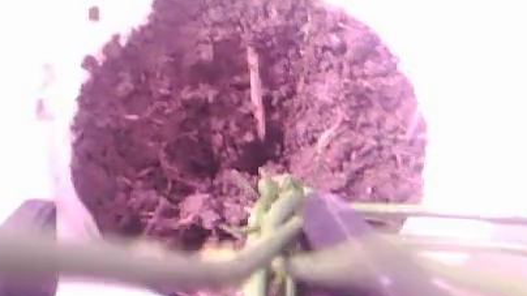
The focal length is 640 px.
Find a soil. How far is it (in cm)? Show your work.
Location: (168, 127)
Opposite edges: (73, 143), (404, 77)
Size in pixels = √((404 − 73)² + (143 − 77)²) = 338 px
Physical size ≈ 8.8 cm
Depth = focal length × physical size / size in pixels = 640 × 8.8 / 338 = 16.7 cm
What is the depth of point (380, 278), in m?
0.090
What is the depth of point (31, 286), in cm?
10.0
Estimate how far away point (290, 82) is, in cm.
17.6
